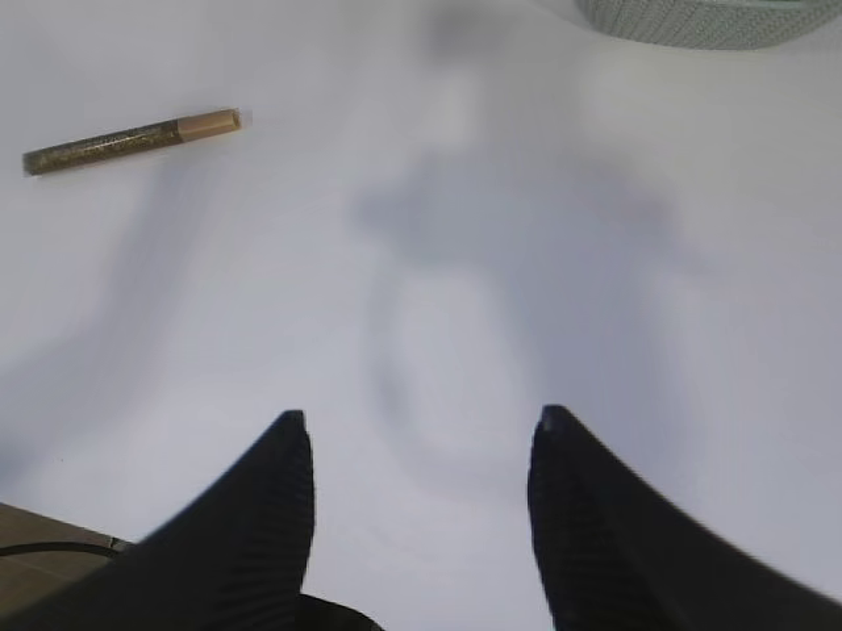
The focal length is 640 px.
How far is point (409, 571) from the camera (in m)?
0.354
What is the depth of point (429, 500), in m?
0.356
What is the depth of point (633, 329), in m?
0.355
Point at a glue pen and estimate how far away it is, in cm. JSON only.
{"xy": [132, 141], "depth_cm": 37.4}
